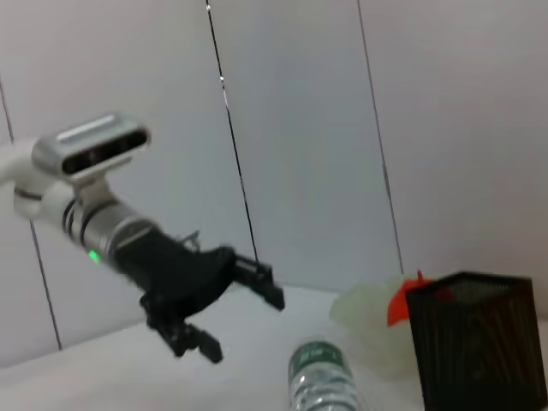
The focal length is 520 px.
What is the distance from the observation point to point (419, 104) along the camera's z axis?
685 mm

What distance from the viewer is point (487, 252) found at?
650 mm

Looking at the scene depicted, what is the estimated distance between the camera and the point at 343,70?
30.83 inches

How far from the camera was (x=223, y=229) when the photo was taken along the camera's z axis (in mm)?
1058

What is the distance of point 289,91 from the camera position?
89.6 cm

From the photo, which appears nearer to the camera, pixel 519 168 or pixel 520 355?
pixel 520 355

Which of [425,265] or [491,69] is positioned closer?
[491,69]

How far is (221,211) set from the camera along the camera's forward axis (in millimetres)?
1055

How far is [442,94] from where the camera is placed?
0.654 metres

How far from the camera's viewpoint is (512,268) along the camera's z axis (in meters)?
0.627

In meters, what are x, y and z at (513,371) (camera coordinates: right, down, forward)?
(0.180, 0.127, 0.404)

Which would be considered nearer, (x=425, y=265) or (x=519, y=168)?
(x=519, y=168)

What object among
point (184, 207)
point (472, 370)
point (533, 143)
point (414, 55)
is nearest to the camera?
point (472, 370)

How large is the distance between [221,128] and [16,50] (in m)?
0.384

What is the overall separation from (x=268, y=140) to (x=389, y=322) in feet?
1.557

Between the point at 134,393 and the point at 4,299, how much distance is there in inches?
14.21

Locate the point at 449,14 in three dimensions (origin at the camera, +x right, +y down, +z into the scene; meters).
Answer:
(0.202, -0.230, 0.624)

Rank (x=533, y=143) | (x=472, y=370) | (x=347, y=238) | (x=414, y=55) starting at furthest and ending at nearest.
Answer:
(x=347, y=238), (x=414, y=55), (x=533, y=143), (x=472, y=370)

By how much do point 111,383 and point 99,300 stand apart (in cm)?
28.1

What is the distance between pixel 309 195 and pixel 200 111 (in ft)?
0.980

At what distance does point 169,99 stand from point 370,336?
62.3cm

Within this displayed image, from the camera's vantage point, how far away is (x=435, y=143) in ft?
2.223

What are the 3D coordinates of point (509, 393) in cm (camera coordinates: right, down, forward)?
(17.6, 14.4, 40.2)
